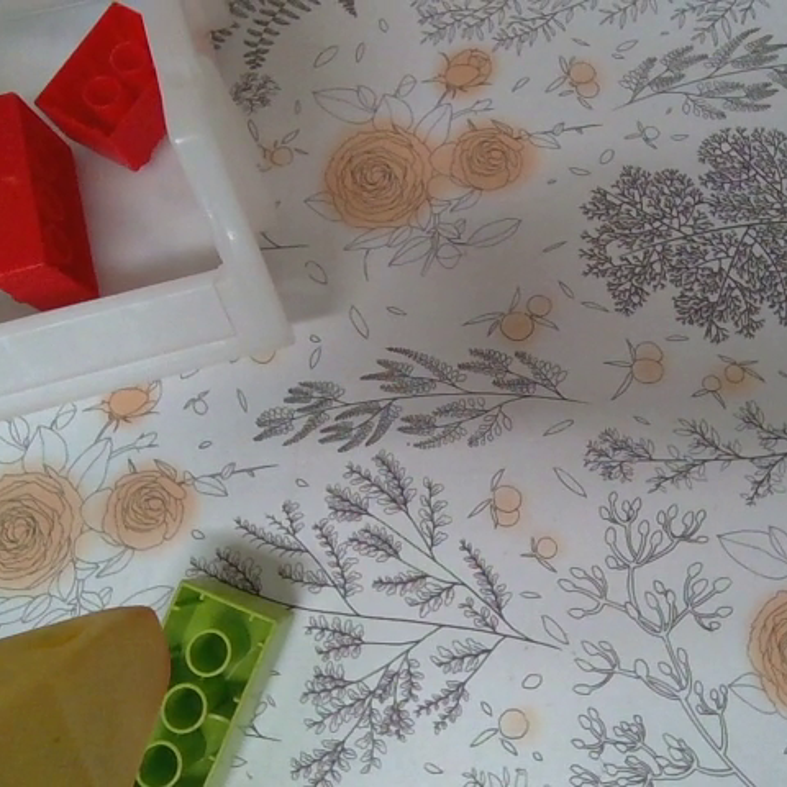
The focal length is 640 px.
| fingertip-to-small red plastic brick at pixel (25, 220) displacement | Left: 14.2 cm / up: 3.7 cm / forward: 13.4 cm |
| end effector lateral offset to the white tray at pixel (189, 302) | Left: 8.3 cm |
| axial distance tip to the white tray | 10.9 cm |
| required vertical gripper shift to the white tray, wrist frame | Up: 1.8 cm |
